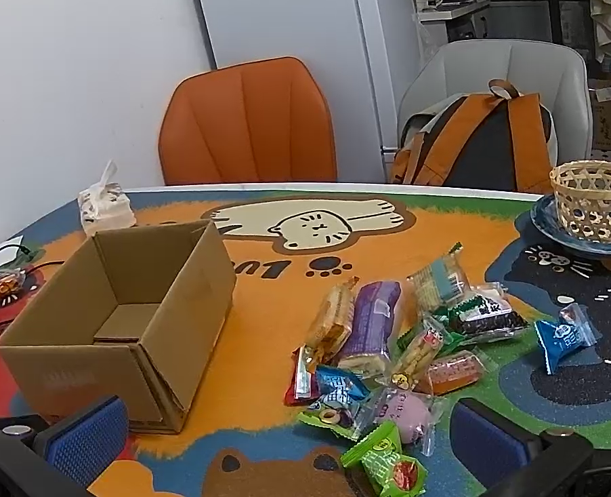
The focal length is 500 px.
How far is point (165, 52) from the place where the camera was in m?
1.316

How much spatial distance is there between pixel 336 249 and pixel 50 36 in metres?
0.875

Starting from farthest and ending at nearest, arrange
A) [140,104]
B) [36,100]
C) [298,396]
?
1. [140,104]
2. [36,100]
3. [298,396]

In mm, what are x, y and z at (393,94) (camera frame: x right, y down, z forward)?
(236, -413, 1305)

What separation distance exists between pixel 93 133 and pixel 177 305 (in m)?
0.902

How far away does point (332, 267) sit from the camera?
58.7 cm

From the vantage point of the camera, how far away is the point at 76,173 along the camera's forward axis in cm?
110.5

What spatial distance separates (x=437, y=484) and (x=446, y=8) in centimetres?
220.8

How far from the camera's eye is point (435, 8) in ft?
6.657

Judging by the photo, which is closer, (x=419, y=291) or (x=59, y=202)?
(x=419, y=291)

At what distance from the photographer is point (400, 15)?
4.567 feet

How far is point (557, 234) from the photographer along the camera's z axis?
49.9 cm

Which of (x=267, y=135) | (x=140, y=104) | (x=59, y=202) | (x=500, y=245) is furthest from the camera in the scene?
(x=267, y=135)

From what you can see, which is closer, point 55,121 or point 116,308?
point 116,308

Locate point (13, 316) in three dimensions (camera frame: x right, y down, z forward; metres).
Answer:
(-0.412, 0.092, 0.629)

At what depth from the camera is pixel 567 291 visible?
1.513 ft

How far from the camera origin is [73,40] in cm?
104.6

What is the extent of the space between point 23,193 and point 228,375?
2.622ft

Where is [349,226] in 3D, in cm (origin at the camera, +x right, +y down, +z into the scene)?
(5.9, -2.9, 67.1)

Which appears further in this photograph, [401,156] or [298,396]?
[401,156]

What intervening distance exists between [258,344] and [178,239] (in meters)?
0.143

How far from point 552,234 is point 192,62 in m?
1.212

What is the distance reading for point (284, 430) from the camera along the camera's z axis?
0.379m
